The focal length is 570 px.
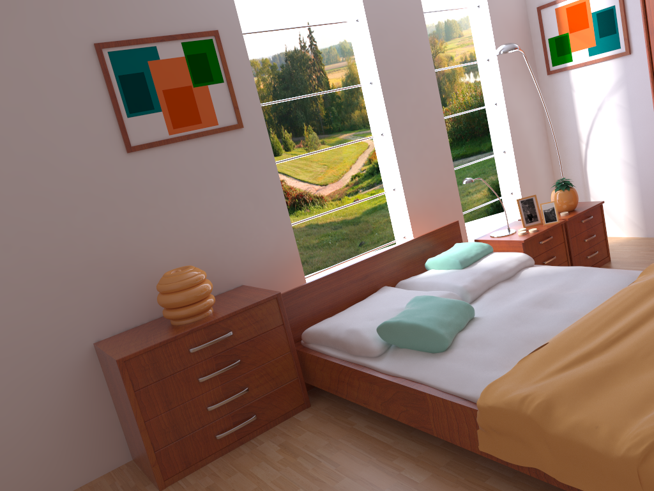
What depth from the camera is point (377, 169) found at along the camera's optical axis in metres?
6.03

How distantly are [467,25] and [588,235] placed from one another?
3.28 meters

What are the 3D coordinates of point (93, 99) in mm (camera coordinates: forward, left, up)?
(2642, 1089, 681)

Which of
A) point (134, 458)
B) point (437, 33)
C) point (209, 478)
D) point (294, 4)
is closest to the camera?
point (209, 478)

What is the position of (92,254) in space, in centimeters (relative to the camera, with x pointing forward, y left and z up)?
(266, 110, -4)

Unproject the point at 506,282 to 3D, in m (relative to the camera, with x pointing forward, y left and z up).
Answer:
(3.04, -0.97, -0.20)

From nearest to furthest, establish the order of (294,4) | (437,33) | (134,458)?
1. (134,458)
2. (294,4)
3. (437,33)

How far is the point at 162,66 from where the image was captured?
2817 millimetres

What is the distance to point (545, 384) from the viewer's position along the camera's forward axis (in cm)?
188

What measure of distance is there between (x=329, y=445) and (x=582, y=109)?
3299 millimetres

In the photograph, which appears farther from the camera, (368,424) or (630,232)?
(630,232)

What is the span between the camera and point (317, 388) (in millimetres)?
3068

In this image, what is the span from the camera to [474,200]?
640 centimetres

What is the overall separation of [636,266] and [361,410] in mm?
2190

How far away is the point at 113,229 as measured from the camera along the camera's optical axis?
271 cm

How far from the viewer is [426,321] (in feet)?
8.05

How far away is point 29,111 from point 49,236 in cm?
56

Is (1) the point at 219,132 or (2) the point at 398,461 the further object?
(1) the point at 219,132

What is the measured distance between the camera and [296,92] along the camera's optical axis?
5.61 meters

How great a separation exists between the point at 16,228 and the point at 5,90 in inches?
23.4

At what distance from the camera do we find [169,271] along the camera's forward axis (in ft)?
8.83

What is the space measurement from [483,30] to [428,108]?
0.94 meters
